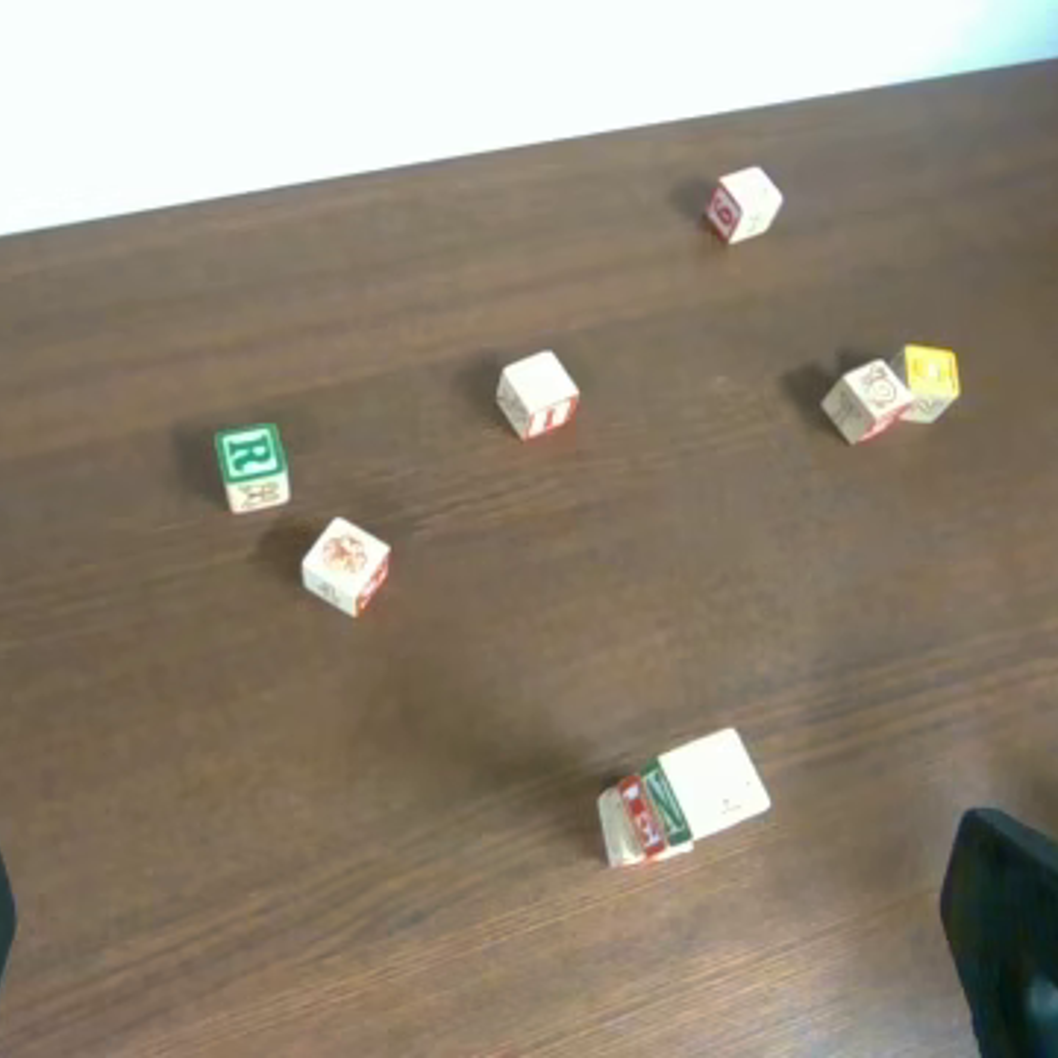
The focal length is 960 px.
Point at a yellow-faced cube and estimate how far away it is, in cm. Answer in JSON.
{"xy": [924, 365], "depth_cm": 53.9}
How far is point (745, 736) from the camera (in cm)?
46.1
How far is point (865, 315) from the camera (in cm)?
59.2
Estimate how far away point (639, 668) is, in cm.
47.0
